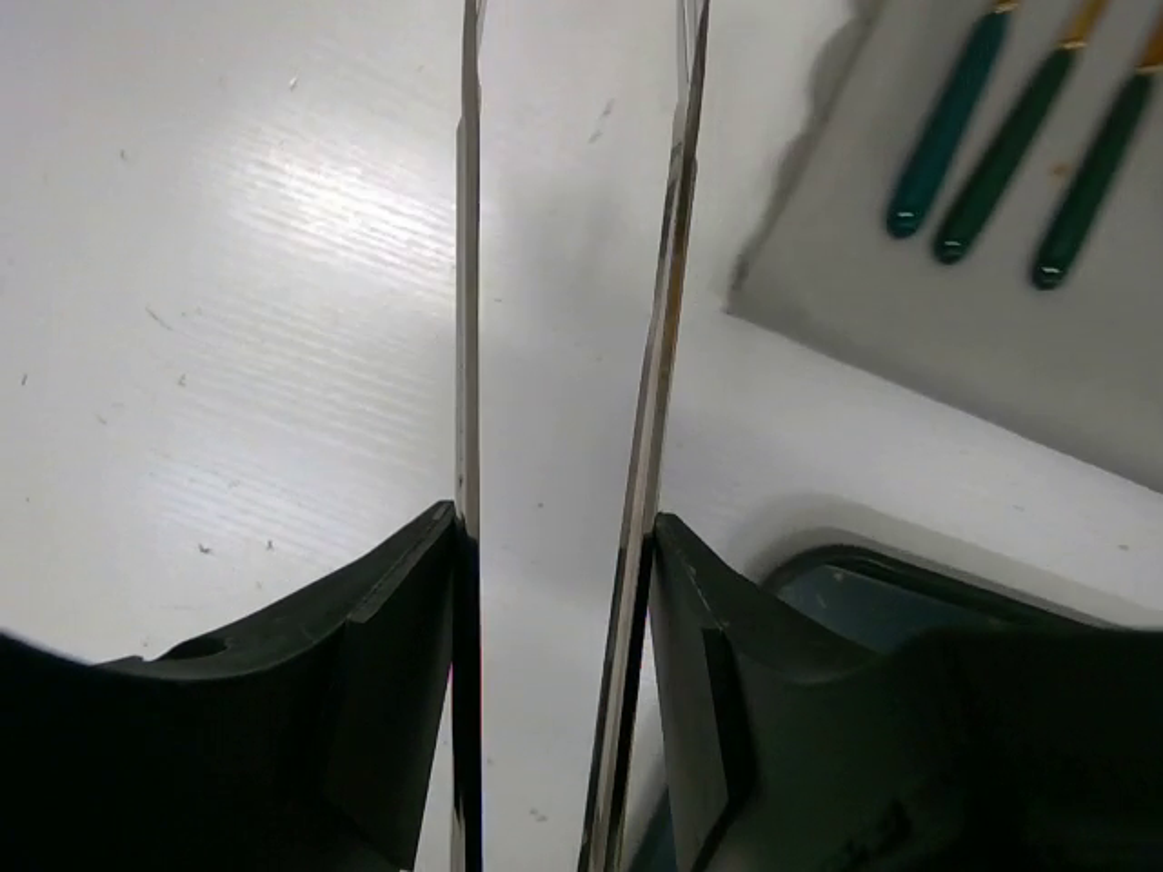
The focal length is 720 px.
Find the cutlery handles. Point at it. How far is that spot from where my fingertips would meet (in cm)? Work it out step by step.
Where the fingertips would meet: pixel (552, 522), depth: about 14.9 cm
Cutlery handles: pixel (1005, 158), depth: about 26.2 cm
Ahead = object depth - fingertip depth = 26.2 - 14.9 = 11.3 cm
Right of the fingertips: about 16.3 cm
Down from the fingertips: about -12.2 cm
Total distance = sqrt(ahead^2 + right^2 + down^2) = sqrt(11.3^2 + 16.3^2 + (-12.2)^2) = 23.3 cm
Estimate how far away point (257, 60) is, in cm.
24.4
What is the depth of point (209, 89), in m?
0.245
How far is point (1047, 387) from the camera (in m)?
0.290
